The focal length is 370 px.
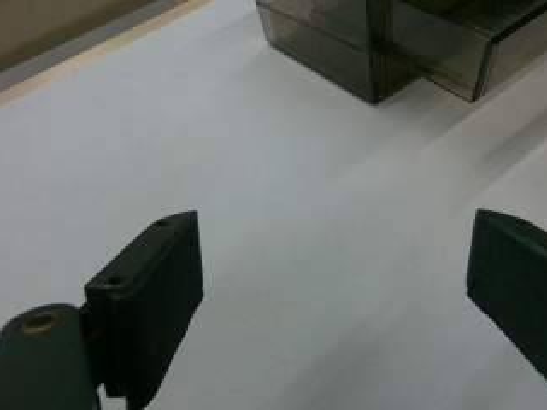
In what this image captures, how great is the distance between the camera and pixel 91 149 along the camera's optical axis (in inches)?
11.15

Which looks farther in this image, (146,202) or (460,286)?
(146,202)

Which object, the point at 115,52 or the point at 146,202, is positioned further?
the point at 115,52

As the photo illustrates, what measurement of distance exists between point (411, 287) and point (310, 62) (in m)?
0.190

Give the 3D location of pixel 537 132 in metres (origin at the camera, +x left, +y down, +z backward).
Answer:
(-0.141, -0.039, -0.186)

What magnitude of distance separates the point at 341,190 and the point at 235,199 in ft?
0.199

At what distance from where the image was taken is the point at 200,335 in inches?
6.63

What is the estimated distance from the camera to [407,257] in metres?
0.165

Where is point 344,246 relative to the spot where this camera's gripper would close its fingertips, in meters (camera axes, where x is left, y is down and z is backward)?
(-0.015, 0.013, -0.065)

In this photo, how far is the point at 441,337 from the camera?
14.0 centimetres

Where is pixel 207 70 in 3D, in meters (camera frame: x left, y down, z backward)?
(0.054, -0.113, -0.317)

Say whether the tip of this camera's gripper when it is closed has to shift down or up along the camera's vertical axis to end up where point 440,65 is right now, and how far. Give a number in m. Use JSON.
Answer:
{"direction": "up", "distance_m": 0.079}

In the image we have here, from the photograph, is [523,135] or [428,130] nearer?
[523,135]

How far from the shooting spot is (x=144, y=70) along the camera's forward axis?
0.344m

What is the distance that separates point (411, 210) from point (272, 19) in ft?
0.646

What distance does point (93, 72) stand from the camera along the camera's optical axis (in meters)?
0.364

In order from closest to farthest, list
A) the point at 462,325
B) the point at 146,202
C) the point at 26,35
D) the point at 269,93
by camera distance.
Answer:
the point at 462,325
the point at 146,202
the point at 269,93
the point at 26,35

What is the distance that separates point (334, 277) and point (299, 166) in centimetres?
7.6

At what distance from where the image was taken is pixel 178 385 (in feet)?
0.516

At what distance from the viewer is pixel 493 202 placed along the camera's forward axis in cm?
16.9

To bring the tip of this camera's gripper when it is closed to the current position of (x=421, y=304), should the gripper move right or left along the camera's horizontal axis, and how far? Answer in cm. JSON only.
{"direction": "right", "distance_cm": 4.3}

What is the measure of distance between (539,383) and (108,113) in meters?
0.324

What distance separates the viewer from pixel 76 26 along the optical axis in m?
0.524

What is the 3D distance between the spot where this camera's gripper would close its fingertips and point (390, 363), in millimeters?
66

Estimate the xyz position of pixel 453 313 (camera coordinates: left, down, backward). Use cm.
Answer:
(-7.3, 4.4, -14.5)

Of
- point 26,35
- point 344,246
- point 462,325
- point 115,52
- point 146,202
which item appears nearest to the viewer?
point 462,325

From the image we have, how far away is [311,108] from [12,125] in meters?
0.259
